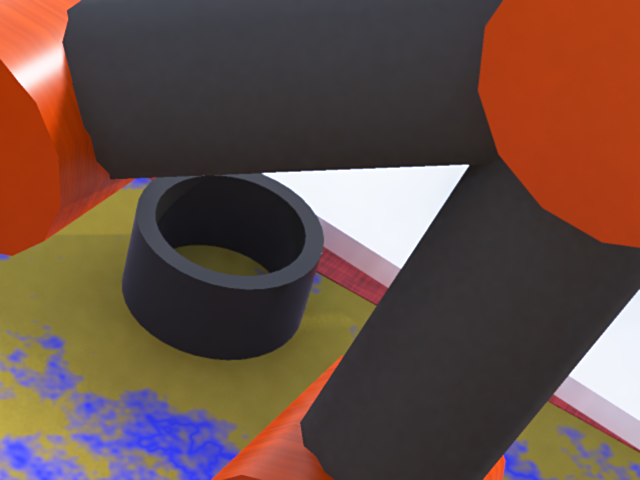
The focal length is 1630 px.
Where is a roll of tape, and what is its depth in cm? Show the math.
Pixel: (210, 298)
Edge pixels: (129, 244), (312, 281)
Size in the image = √((312 − 129)² + (281 − 244)²) = 187 px
True size ≈ 9.2 cm
Distance from the camera = focal length × true size / size in the image = 1630 × 9.2 / 187 = 80.2 cm
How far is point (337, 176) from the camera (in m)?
0.91
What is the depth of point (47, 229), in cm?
54.1
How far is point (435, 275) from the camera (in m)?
0.50
